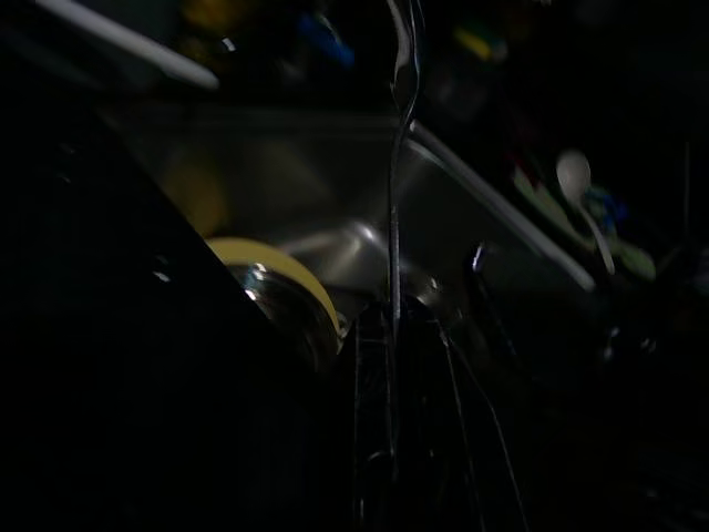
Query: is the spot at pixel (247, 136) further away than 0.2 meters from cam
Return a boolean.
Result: true
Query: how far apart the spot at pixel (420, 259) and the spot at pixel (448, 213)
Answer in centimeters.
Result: I get 8.2 centimeters.
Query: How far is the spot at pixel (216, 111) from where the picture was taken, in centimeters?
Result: Estimated at 39.9 centimeters.
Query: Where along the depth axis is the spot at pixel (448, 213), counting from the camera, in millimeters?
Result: I'd say 660 millimeters.
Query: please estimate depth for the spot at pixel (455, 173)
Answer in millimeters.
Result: I'd say 650 millimeters.
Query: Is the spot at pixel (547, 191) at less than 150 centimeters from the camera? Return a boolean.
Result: true
